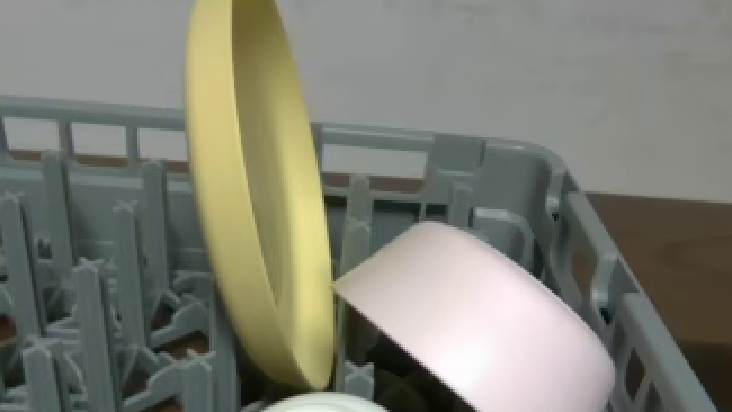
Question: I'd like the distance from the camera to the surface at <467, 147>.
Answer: 43.3 centimeters.

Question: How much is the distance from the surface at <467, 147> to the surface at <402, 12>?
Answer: 18.0 centimeters.

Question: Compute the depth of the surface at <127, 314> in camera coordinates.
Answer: 36.2 centimeters.

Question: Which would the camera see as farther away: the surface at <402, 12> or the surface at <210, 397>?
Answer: The surface at <402, 12>.

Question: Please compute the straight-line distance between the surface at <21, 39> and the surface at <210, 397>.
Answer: 44.2 centimeters.

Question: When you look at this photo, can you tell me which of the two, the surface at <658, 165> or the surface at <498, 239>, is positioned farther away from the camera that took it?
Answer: The surface at <658, 165>.

